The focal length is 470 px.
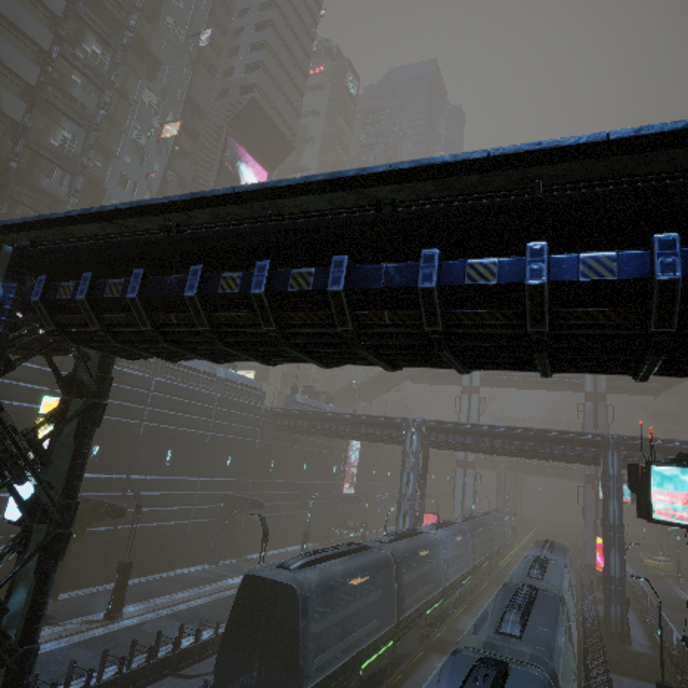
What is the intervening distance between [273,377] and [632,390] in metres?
49.9

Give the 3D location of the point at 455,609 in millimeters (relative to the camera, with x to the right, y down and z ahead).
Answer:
(7240, 16977, 30717)

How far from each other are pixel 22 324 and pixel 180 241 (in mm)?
5968

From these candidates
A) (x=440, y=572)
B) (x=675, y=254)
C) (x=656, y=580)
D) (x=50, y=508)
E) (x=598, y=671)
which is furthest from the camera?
(x=656, y=580)

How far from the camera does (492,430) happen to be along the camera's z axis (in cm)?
3361

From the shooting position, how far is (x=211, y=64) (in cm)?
5433

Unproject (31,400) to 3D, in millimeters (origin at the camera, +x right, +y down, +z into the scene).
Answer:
(-15175, 2702, 23997)

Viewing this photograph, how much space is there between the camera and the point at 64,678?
17.3 meters

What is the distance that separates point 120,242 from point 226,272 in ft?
7.98

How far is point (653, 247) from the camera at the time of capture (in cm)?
499

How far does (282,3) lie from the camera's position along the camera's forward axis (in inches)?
2205

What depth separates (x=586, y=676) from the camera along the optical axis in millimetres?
19427

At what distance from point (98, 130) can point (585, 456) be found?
44.1m

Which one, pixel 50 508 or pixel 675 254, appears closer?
pixel 675 254

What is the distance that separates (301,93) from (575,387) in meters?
50.7

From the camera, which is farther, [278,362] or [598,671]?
[598,671]

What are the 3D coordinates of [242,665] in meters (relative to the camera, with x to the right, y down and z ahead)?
(-2.83, 9.05, 13.89)

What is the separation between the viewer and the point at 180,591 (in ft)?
93.2

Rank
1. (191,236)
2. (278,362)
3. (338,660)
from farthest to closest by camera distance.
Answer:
1. (338,660)
2. (278,362)
3. (191,236)

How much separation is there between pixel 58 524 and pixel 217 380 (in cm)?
2517

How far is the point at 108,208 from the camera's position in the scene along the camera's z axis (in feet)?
27.2

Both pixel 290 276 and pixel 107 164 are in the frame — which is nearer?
pixel 290 276

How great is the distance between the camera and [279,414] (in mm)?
41715
